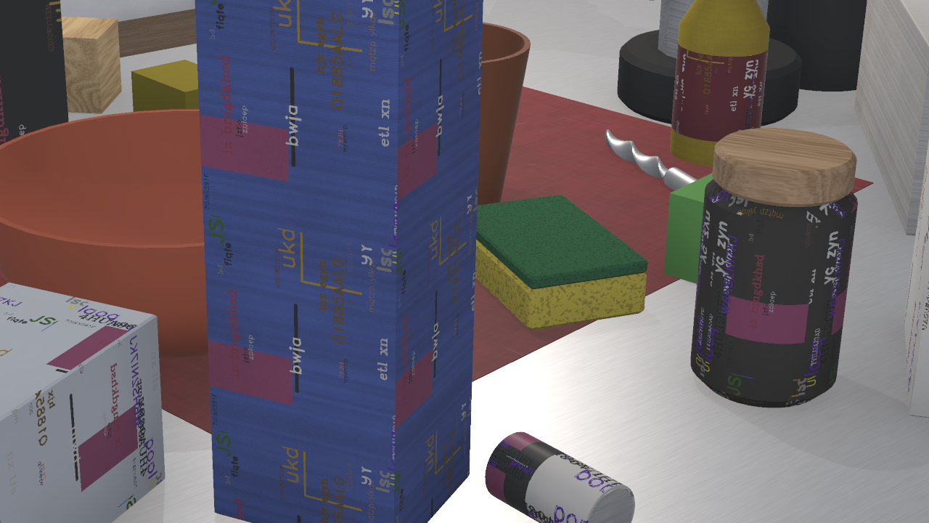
farther from camera: pixel [710, 208] than pixel [673, 258]? Yes or no?
Answer: no
Please compare pixel [776, 99] and the battery at pixel [554, 484] and say which is nearer to the camera.
Answer: battery at pixel [554, 484]
Find the distance between the jar at pixel [774, 266] and the camera. In cm, please. Leave out the unit.
Answer: 66.1
Distance of the jar at pixel [774, 266] relative to the sponge at pixel [556, 264]? In cm, please. Leave out the unit.
Answer: 12.4
Work out how far the sponge at pixel [556, 264] is from the camera's viewpoint. In cm, please. Leave out the unit.
Answer: 75.6
hey which is further back, pixel [307, 333] or pixel [646, 180]
Answer: pixel [646, 180]
distance from camera to pixel [309, 268]? In cm, please. Leave out the unit.
Answer: 55.0
